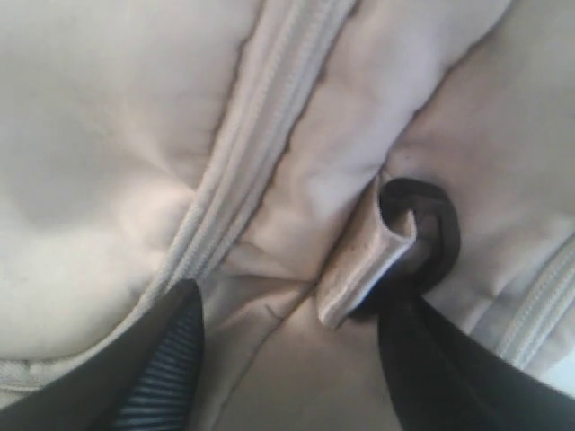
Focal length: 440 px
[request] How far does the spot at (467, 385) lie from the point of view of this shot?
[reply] About 0.071 m.
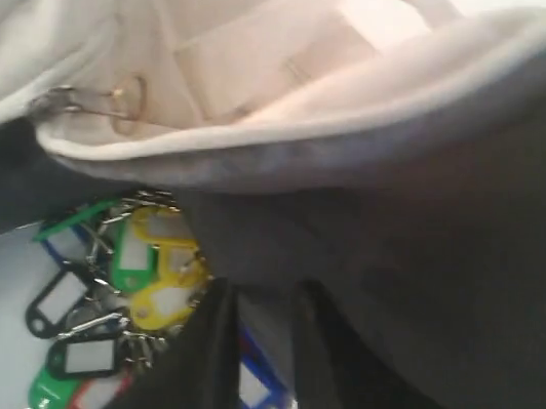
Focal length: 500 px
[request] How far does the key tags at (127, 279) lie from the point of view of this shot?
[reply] About 0.276 m.
